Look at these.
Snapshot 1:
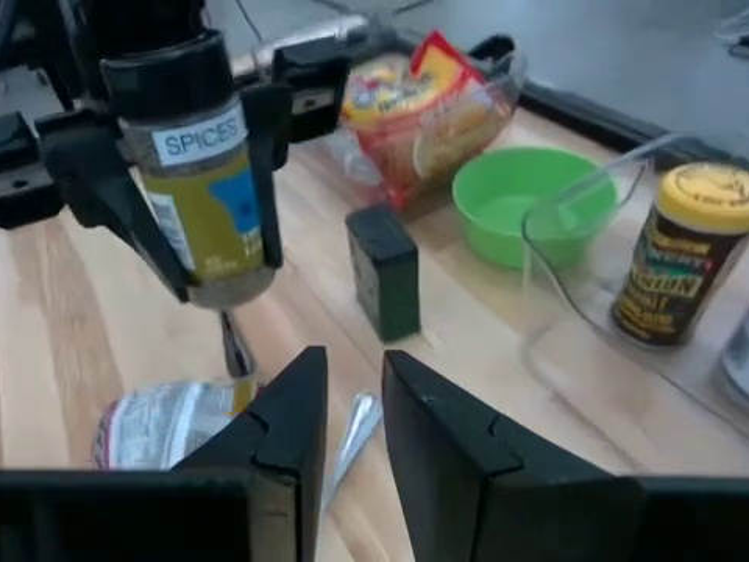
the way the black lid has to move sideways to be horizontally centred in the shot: right.
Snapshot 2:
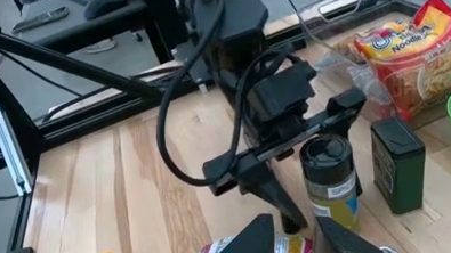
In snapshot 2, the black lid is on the right.
